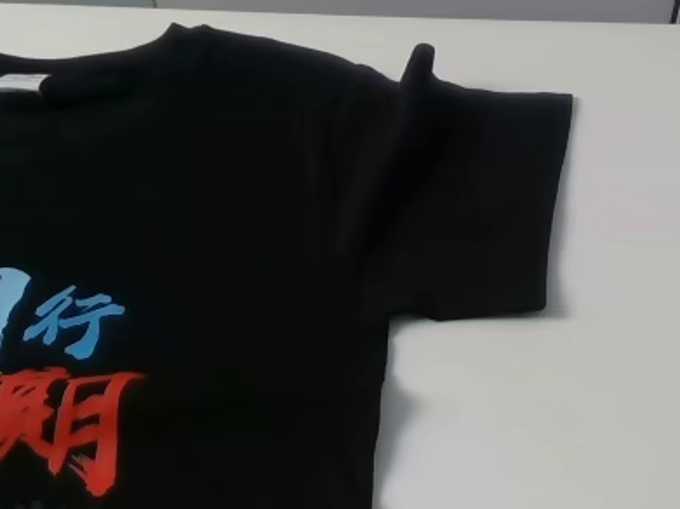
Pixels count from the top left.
Order pixel (32, 348) and pixel (296, 23) by distance to the camera: which is closest?
pixel (32, 348)
Please report the distance between the lens and pixel (303, 383). Measure in centimeters.
45.2
Work out how far pixel (606, 245) is from the camera's viewpoint. Measure in centimeters.
50.3
Roughly how far is pixel (606, 245) from pixel (303, 383) in the actual scene, in centimeters?
16.4
Tell me if pixel (673, 157) is nearer to the camera than 20 centimetres. True or false?
False.
If I'm looking through this camera, how far away is pixel (435, 152), in centimeters?
54.6
How far from the camera would you say pixel (246, 454) is, in centimeters?
42.7
Please determine how far apart pixel (246, 454) and pixel (32, 348) are. Measure in centimeters.
11.6
